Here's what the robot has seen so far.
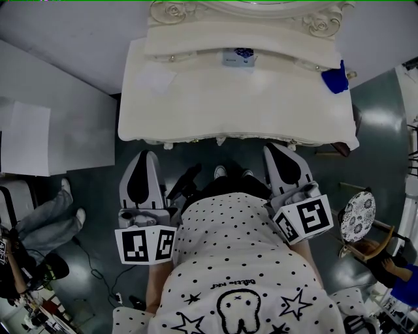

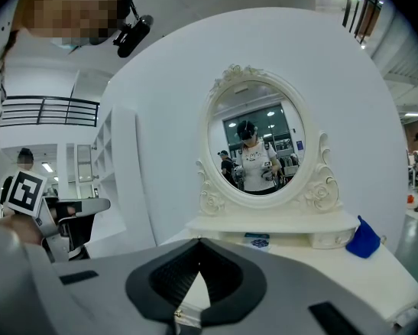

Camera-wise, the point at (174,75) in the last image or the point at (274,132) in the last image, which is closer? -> The point at (274,132) in the last image.
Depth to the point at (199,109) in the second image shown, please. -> 671 millimeters.
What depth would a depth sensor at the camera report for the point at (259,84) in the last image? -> 498 millimeters.
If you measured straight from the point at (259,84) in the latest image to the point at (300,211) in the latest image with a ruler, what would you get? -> 609 millimeters.
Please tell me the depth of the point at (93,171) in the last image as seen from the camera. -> 1361 millimeters.
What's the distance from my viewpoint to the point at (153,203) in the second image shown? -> 931 millimeters.
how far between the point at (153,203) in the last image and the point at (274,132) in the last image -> 1032 millimeters.
